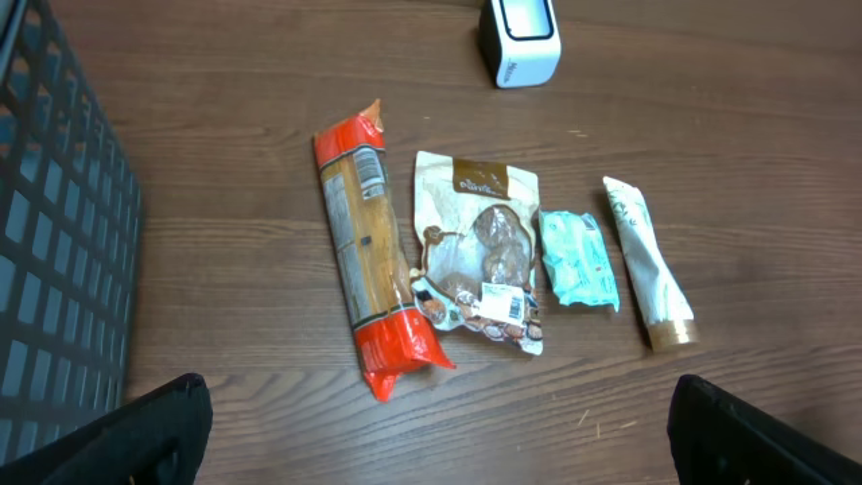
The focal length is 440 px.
For this image, determine the depth of the grey plastic basket located at x=70, y=190. [cm] Round it. Spell it out. twenty-seven centimetres
The orange-ended long packet located at x=393, y=332 — depth? [cm] Round it. Spell it out. thirty-nine centimetres
What advance is still needed to bring the fingertips level with the small teal packet located at x=575, y=260? [cm] Round it. Spell it out. thirty-six centimetres
Would lining up on the small teal packet located at x=575, y=260 mean heading right? yes
To grab the orange-ended long packet located at x=393, y=332, do I steer left or right? left
Which way is the grey plastic basket located at x=70, y=190 from the fingertips, left or right, and how far? [cm] Round it. Spell it out. left twenty-three centimetres
